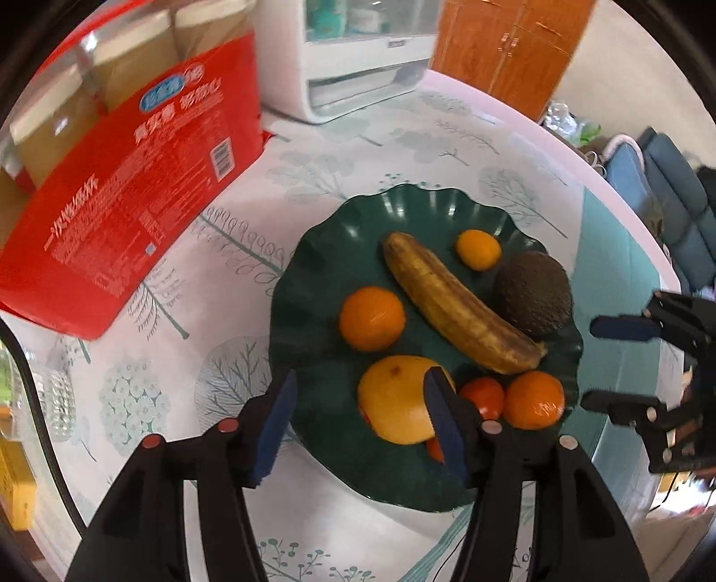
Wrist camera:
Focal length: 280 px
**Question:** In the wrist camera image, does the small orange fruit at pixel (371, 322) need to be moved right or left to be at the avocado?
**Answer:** Right.

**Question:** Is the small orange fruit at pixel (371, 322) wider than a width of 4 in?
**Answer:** No.

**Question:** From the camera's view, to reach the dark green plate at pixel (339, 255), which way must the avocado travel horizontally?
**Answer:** Left.

